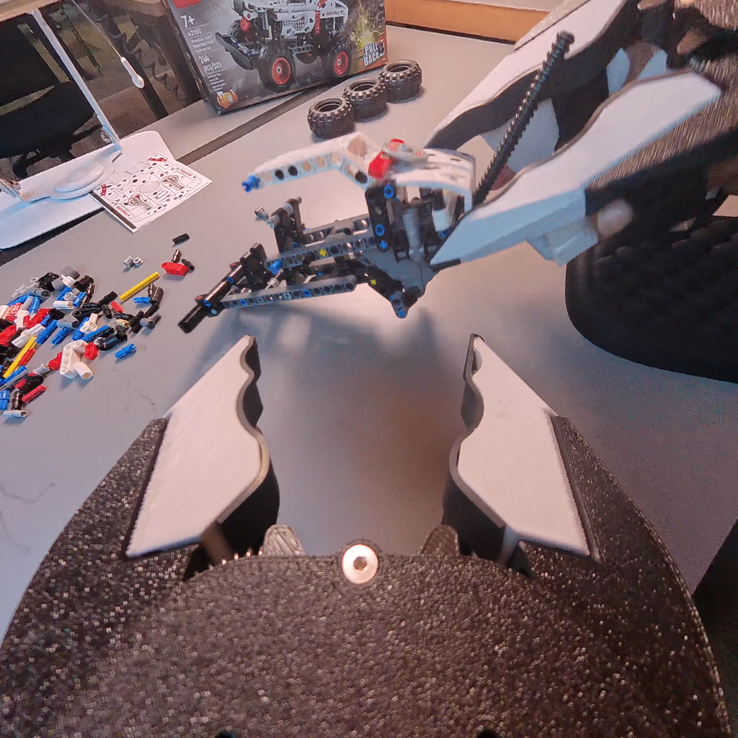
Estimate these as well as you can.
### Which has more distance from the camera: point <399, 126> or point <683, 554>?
point <399, 126>

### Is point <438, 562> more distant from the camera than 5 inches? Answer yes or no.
No

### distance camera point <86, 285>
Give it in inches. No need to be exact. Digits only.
12

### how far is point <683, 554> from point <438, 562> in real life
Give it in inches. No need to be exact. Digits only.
7

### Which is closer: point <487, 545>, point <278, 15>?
point <487, 545>

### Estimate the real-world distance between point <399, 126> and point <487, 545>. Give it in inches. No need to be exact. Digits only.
18

